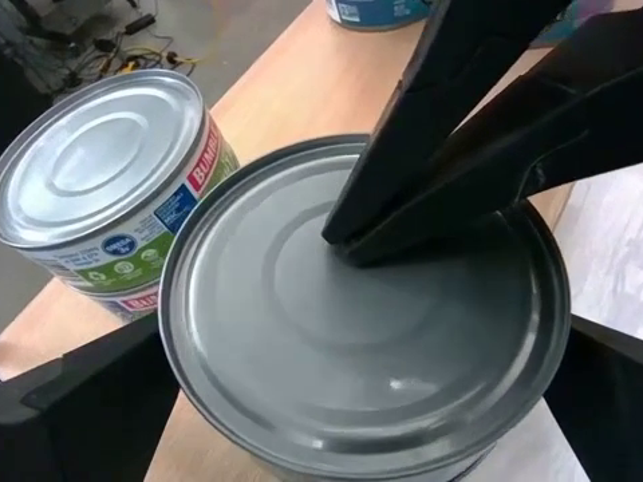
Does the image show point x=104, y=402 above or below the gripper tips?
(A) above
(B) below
B
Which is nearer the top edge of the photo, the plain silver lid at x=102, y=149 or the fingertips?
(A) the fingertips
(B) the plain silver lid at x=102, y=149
B
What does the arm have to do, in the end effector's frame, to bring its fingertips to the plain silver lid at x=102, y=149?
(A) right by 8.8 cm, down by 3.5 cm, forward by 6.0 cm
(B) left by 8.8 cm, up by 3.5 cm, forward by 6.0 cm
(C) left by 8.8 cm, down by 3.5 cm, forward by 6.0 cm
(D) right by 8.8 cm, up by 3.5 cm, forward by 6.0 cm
B
